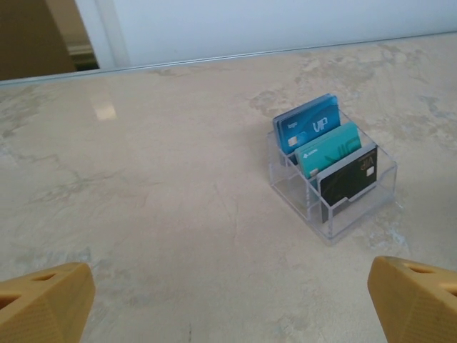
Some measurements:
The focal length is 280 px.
### Is the black VIP credit card at <343, 180> within a radius of 10 cm around the gripper fingertips?
No.

